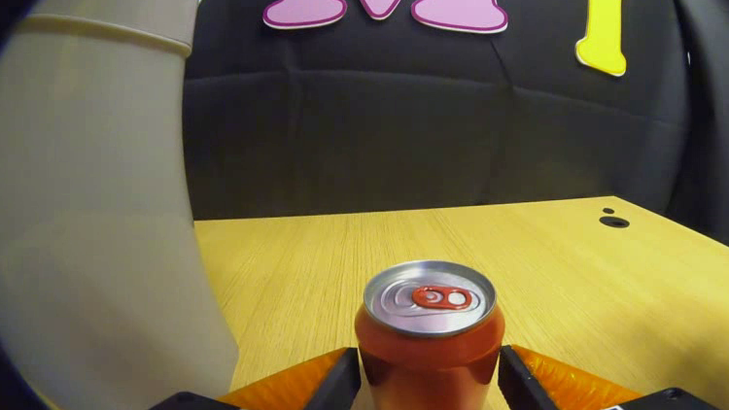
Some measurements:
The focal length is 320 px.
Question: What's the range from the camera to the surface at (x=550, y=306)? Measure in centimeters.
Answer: 25.0 cm

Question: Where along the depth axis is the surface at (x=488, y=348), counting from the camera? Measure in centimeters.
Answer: 10.5 cm

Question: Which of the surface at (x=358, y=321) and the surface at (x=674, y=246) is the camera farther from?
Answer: The surface at (x=674, y=246)

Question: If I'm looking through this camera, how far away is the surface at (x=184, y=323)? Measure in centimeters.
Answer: 15.9 cm

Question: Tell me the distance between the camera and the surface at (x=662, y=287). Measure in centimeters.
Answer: 22.6 cm

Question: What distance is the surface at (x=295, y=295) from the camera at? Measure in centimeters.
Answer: 31.5 cm

